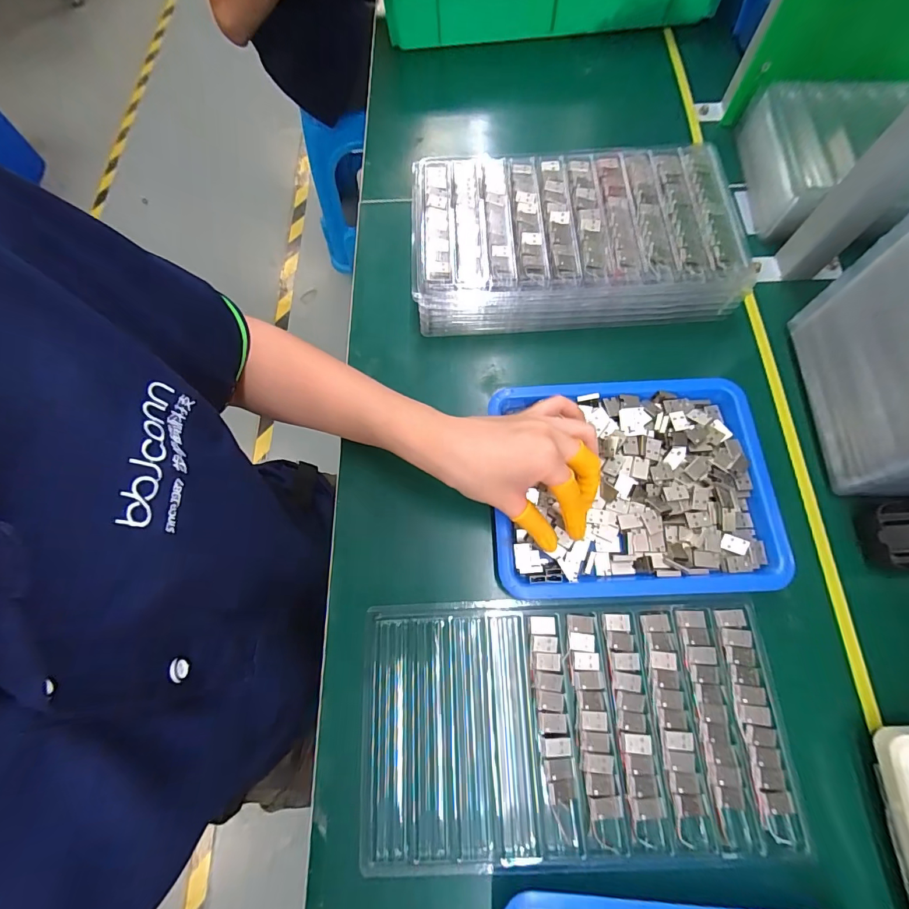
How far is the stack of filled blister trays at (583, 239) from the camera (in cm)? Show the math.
Edges: (412, 255), (744, 237)
Actual span ~ 32.4 cm
Span in pixels = sqrt((744 - 412)**2 + (255 - 237)**2) = 332 px
Focal length ~ 420 px
Distance from the camera = focal length * actual span / span in pixels = 420 * 32.4 / 332 = 41.0 cm
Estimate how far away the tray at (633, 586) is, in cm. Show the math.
Edges: (493, 513), (782, 513)
Actual span ~ 23.6 cm
Span in pixels = 782 - 493 = 289 px
Distance from the camera = focal length * actual span / span in pixels = 420 * 23.6 / 289 = 34.3 cm
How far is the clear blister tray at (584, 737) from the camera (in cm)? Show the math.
Edges: (364, 737), (782, 737)
Actual span ~ 29.7 cm
Span in pixels = 782 - 364 = 418 px
Distance from the camera = focal length * actual span / span in pixels = 420 * 29.7 / 418 = 29.8 cm
